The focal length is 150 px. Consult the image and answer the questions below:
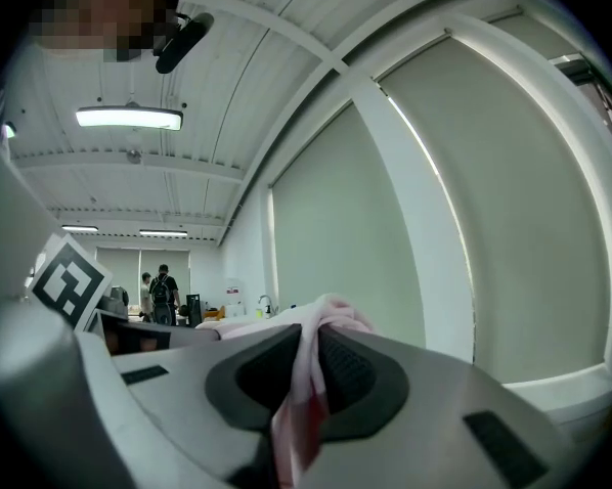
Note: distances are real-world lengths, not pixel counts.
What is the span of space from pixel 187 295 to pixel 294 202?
4.792 m

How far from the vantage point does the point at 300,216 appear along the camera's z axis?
1.564m

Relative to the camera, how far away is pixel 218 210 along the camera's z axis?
130.70 inches

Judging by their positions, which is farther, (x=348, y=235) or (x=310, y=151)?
(x=310, y=151)

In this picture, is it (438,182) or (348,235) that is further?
(348,235)

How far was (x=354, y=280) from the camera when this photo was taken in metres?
1.000

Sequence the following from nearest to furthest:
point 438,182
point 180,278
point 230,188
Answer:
point 438,182 → point 230,188 → point 180,278

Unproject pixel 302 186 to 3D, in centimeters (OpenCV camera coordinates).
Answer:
(-3.9, -60.6, 156.9)

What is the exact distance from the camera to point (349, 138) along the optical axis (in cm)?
108.7

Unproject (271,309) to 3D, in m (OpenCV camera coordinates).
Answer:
(-0.359, 0.674, 1.514)

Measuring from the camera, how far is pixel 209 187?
2.472m

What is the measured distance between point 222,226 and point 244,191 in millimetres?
1698

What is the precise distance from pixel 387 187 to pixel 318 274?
844 mm

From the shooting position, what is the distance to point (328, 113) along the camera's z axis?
1.208 meters

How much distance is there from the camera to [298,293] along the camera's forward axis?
151.2 centimetres

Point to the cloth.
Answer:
(305, 376)

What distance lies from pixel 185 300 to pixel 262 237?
172.81 inches

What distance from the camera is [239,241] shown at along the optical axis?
9.459 feet
